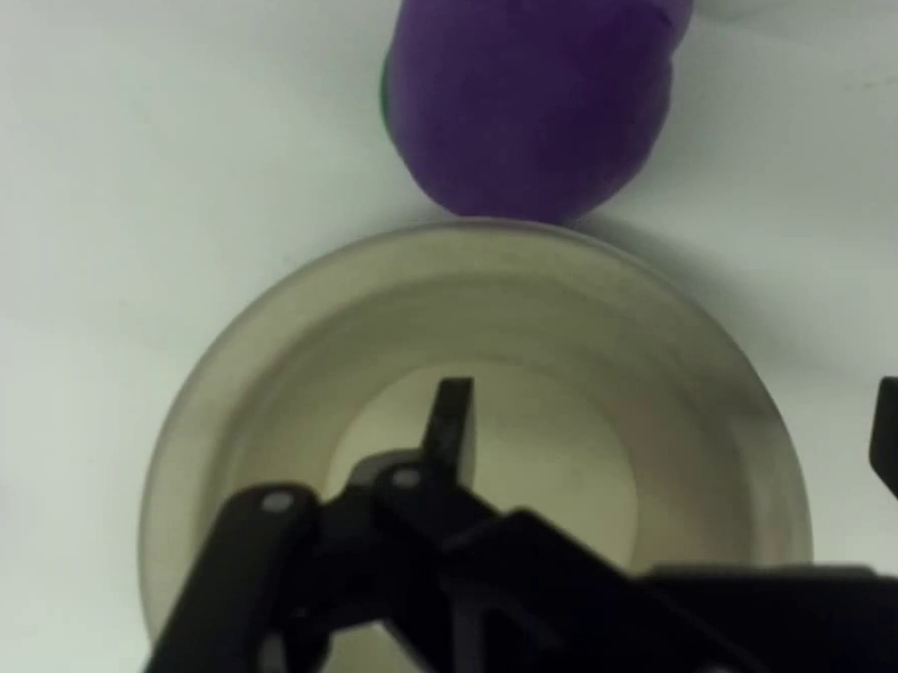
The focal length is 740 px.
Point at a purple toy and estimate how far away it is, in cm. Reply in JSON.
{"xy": [538, 35], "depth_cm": 14.5}
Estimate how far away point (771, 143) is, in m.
0.210
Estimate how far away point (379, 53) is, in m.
0.207
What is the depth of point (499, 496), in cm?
20.9
